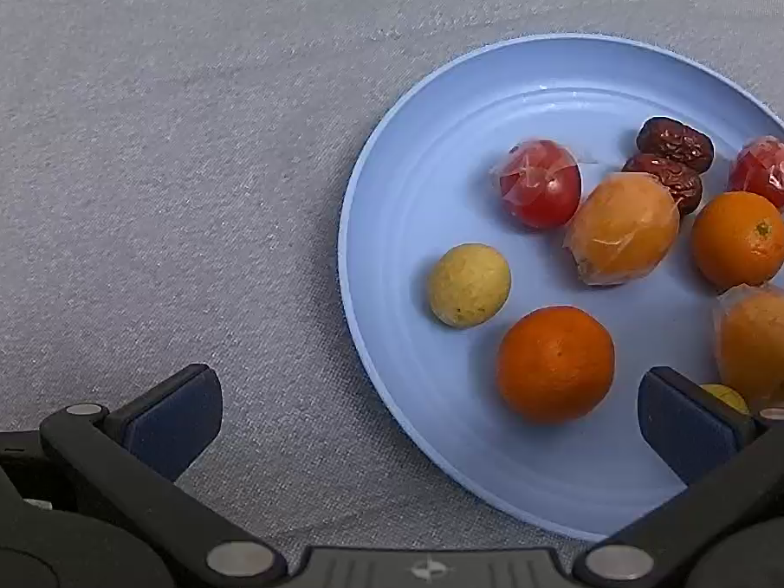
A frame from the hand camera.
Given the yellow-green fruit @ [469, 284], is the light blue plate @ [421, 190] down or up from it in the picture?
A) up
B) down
A) up
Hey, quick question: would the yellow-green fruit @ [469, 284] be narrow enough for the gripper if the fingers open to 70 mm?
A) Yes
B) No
A) Yes
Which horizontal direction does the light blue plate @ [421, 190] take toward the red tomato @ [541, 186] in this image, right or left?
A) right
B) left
A) right
